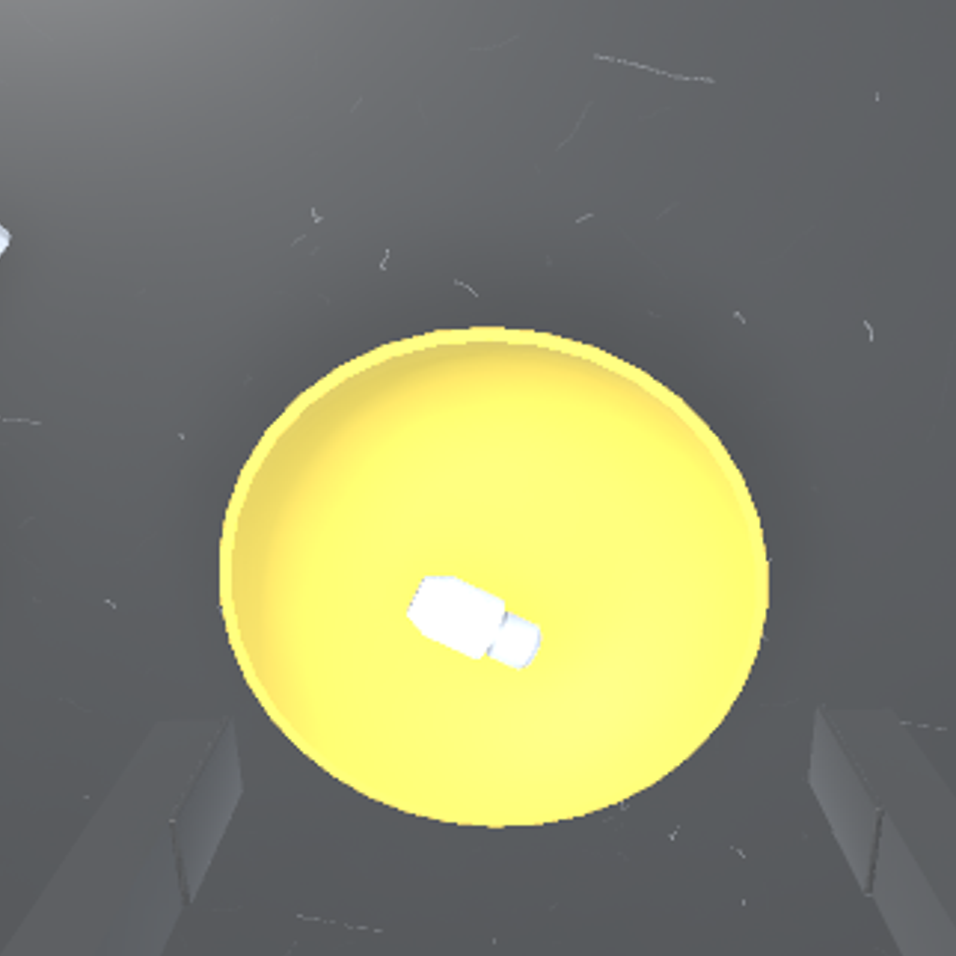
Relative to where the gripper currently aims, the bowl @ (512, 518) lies 0.3 cm left and 0.2 cm up.
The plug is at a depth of 26.9 cm.
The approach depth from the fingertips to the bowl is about 11.7 cm.
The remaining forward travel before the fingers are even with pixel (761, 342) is 11.7 cm.
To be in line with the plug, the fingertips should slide 1.3 cm left.
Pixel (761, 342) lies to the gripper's right.
